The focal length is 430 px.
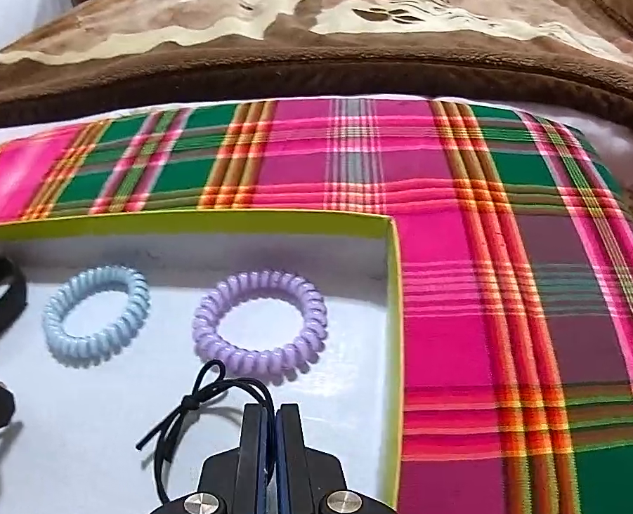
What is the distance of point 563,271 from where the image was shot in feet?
0.606

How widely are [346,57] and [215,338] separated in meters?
0.354

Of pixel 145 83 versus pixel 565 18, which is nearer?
pixel 145 83

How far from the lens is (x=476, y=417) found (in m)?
0.141

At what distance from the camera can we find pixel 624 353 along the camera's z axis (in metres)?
0.151

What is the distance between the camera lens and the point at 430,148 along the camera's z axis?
256mm

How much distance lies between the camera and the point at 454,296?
179 millimetres

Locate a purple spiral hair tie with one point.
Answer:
[259, 321]

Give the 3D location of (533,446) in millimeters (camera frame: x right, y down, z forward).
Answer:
(80, 64, 130)

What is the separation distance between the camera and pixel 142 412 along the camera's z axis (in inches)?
5.80

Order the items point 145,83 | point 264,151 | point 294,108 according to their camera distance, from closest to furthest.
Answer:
point 264,151, point 294,108, point 145,83

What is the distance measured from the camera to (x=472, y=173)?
9.28 inches

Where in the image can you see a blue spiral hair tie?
[95, 312]

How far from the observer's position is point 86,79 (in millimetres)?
456

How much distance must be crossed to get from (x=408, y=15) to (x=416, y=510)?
33.03 inches

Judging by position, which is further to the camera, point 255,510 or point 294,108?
point 294,108

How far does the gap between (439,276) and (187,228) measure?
0.113 meters

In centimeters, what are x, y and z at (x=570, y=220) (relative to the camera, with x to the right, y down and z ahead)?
(13.9, -2.3, 20.7)

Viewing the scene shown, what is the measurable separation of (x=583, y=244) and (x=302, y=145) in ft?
0.576
